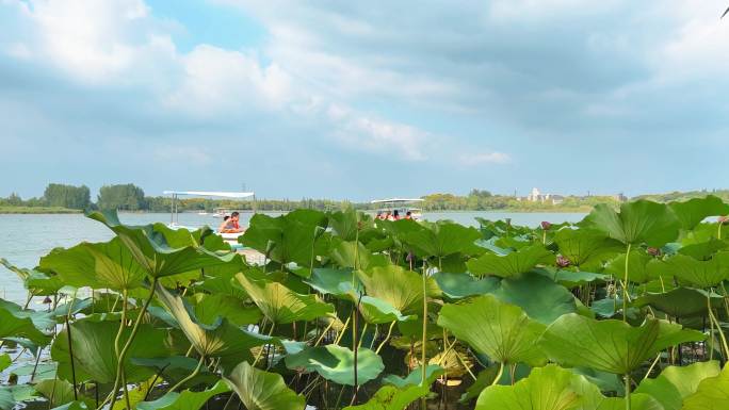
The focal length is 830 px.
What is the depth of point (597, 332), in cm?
235.4
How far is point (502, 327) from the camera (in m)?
2.712
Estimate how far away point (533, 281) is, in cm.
332.5
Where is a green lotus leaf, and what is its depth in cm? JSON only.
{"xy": [610, 343], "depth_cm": 236.1}
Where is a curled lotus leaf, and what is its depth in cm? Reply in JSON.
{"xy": [495, 329], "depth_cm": 273.1}
